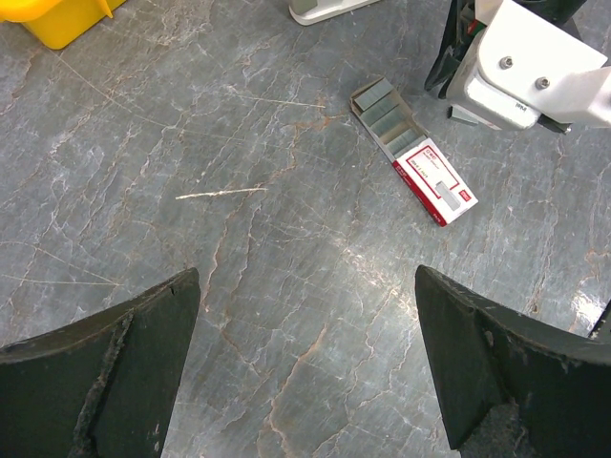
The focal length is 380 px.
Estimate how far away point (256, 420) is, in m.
0.267
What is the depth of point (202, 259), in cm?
28.0
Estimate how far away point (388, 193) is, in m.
0.317
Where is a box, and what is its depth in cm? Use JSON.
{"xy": [376, 104], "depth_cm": 32.6}
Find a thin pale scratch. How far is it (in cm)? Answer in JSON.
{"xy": [249, 190], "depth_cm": 29.6}
